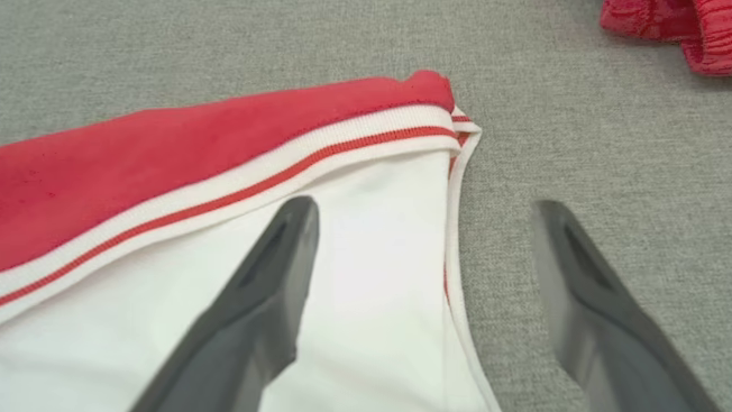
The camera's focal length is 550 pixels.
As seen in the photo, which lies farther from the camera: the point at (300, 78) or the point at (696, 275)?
the point at (300, 78)

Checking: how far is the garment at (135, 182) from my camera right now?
18 cm

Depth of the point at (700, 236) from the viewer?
17 cm

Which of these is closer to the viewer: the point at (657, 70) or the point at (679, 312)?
the point at (679, 312)

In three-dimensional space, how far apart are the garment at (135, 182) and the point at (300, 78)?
8 cm

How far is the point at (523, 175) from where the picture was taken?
19 cm

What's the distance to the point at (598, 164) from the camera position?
19 cm

